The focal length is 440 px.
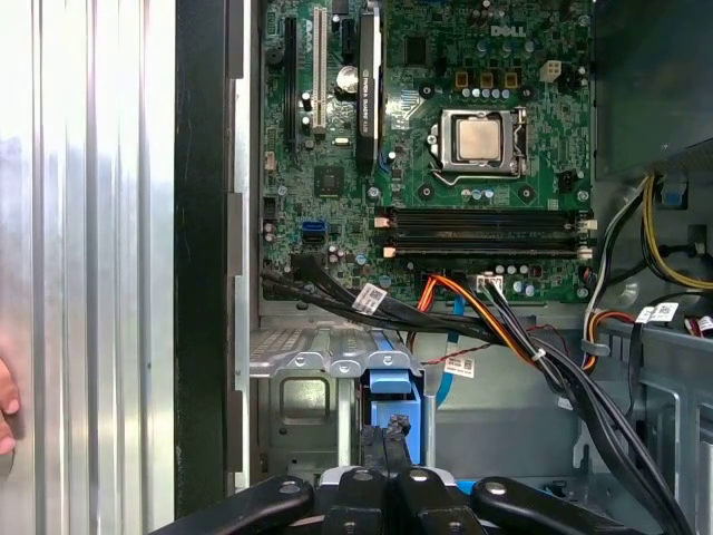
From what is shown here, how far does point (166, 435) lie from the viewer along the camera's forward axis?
336mm

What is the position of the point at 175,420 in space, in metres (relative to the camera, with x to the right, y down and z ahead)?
(-0.067, 0.055, 0.163)

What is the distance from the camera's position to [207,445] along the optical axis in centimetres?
16.4

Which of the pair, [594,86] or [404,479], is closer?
[404,479]

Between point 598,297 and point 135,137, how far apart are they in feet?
1.20

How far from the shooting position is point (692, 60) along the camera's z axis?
0.24 metres

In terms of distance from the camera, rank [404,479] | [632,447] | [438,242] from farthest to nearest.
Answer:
1. [438,242]
2. [632,447]
3. [404,479]

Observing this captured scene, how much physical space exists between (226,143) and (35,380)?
28.8 cm

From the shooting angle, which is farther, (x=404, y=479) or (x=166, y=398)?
(x=166, y=398)

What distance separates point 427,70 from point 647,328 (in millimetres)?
227

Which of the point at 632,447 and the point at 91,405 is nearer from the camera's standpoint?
the point at 632,447

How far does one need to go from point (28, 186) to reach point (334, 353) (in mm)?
291

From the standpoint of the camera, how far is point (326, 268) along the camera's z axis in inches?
12.46

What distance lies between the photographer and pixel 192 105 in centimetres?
16.3

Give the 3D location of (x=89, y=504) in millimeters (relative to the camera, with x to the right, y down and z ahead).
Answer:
(-204, 177, 335)

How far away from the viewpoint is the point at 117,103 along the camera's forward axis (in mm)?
332

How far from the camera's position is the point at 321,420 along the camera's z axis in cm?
33.7

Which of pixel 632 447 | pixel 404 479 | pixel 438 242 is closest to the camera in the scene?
pixel 404 479

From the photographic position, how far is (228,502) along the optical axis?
3.98 inches

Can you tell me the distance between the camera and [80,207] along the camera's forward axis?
13.09 inches

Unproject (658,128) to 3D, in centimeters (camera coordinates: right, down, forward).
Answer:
(18.8, -9.0, 27.0)

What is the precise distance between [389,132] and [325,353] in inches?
7.53

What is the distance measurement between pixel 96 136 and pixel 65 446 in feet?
0.78
